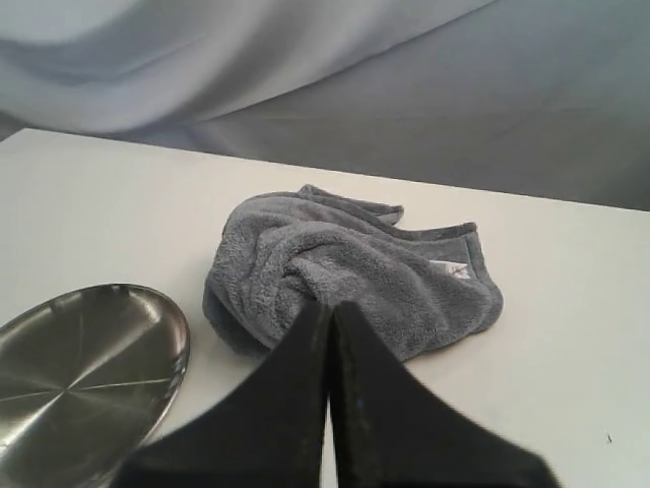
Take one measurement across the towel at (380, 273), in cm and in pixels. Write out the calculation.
Physical span ≈ 28.2 cm
Edge pixels: (211, 268), (490, 277)
Apparent span = sqrt((490 - 211)^2 + (277 - 268)^2) = 279 px
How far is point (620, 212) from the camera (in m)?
0.584
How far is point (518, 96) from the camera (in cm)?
100.1
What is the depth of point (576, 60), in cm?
92.3
